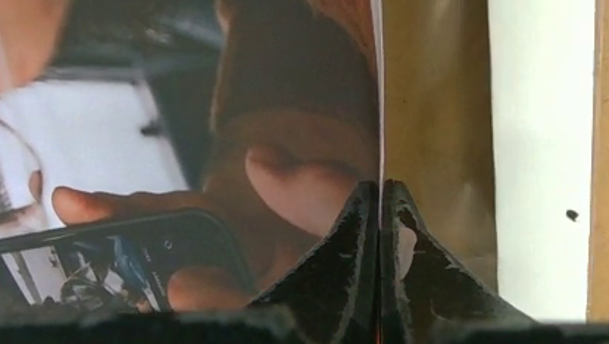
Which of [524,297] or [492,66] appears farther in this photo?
[524,297]

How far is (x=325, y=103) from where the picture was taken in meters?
0.143

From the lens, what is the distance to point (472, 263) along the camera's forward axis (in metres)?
0.172

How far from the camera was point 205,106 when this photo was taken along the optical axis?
0.175 metres

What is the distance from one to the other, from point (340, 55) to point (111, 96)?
0.079m

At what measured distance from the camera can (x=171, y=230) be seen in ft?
0.658

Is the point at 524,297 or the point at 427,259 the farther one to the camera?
the point at 524,297

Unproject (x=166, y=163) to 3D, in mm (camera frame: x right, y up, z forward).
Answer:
(-39, 3, 190)

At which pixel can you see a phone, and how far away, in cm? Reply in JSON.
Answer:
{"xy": [106, 265], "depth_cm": 21.7}

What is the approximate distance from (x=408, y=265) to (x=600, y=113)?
0.076m

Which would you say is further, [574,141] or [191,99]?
[191,99]

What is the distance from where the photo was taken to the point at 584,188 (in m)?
0.150

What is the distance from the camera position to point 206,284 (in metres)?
0.205

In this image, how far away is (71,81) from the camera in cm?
19.0

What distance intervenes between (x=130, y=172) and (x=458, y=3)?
0.110 meters

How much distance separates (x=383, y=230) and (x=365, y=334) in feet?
0.126

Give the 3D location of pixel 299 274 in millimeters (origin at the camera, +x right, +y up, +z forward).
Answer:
(0, -15, 94)

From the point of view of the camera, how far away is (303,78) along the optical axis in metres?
0.143
